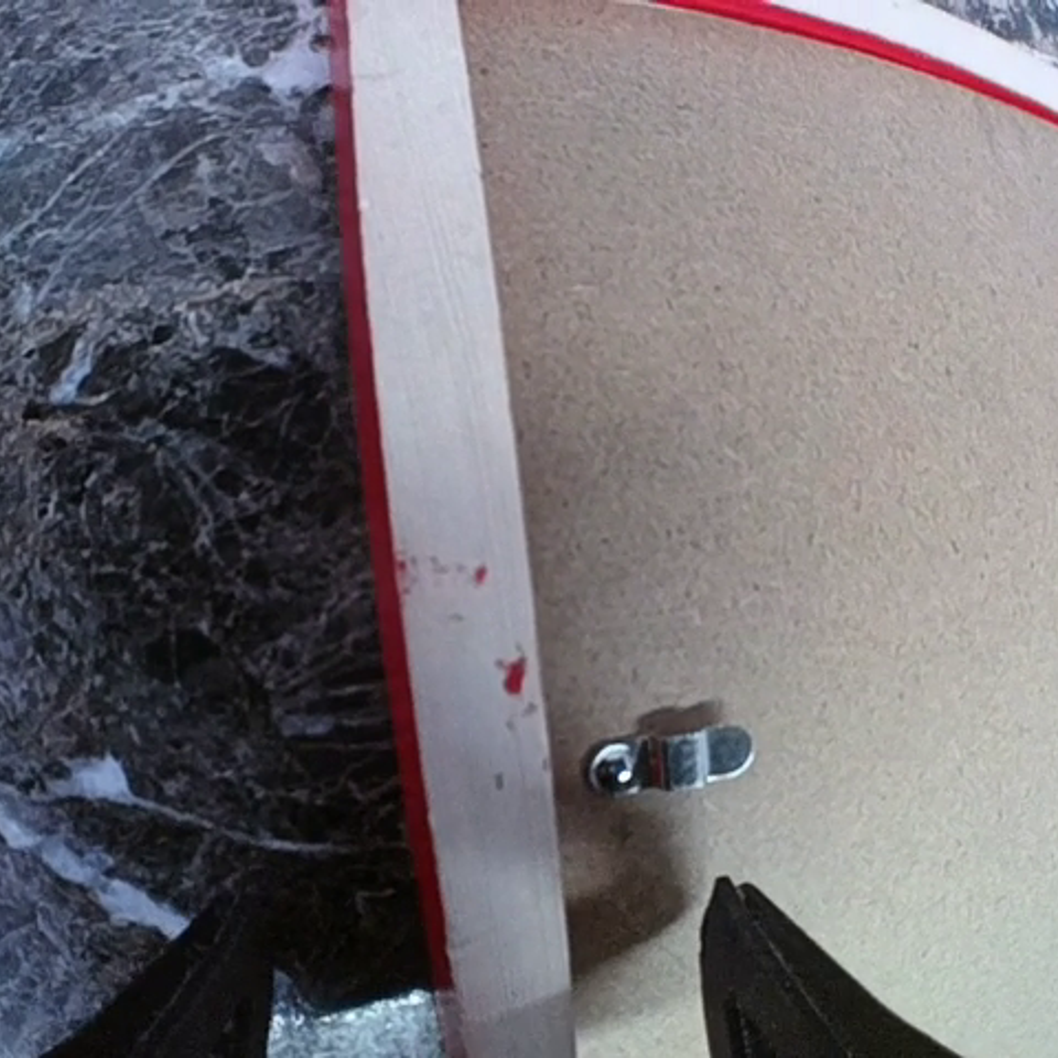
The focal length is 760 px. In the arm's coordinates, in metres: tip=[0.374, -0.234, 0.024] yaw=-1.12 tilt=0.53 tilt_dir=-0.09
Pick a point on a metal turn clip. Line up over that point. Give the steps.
Metal turn clip: at (666, 761)
Where the gripper would land: (488, 932)
Error right in the image ≈ 0.025 m
Error up in the image ≈ 0.024 m
Image right, in the arm's axes = (cos(yaw), sin(yaw)) = (cos(-1.12), sin(-1.12)) = (0.436, -0.900)
Image up, in the arm's axes = (-sin(yaw), cos(yaw)) = (0.900, 0.436)
Move = error right × image right + error up × image up = 0.025 × (0.436, -0.900) + 0.024 × (0.900, 0.436) = (0.033, -0.012) m
New position = tip + move = (0.374, -0.234) + (0.033, -0.012) = (0.407, -0.246) m
Length of the move = √(0.033² + (-0.012)²) = 0.035 m
Lined up to begin with (within 0.02 m)? 0.035 ≥ 0.02, so no
